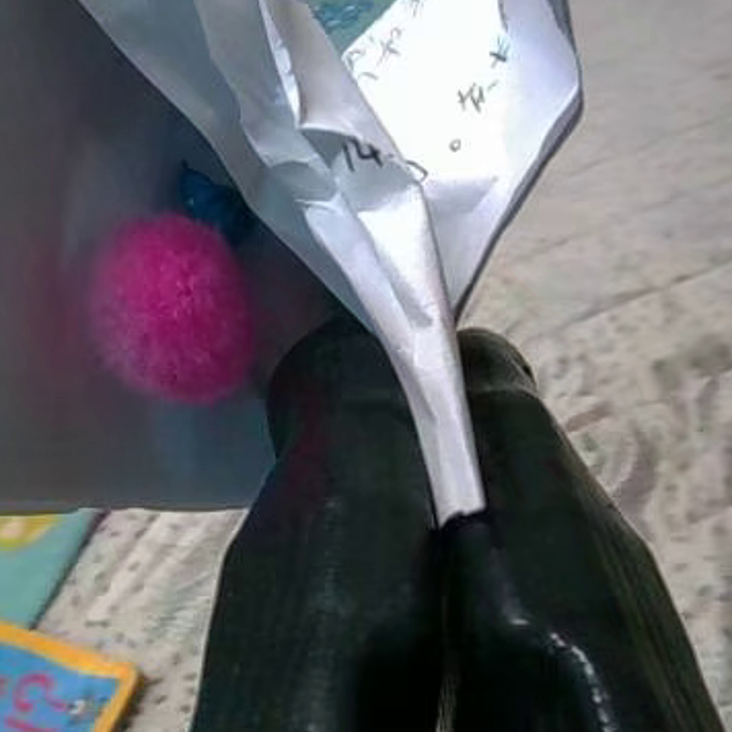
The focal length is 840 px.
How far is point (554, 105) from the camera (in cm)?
10.2
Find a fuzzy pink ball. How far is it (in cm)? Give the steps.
Position in the image: (171, 305)
Endpoints: (170, 214), (170, 397)
Size in pixels = 397 - 214 = 183 px
Actual size ≈ 2.2 cm
Distance from the camera = focal length × actual size / size in pixels = 840 × 2.2 / 183 = 10.1 cm
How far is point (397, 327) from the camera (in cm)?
7.1
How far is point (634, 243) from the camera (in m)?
0.675
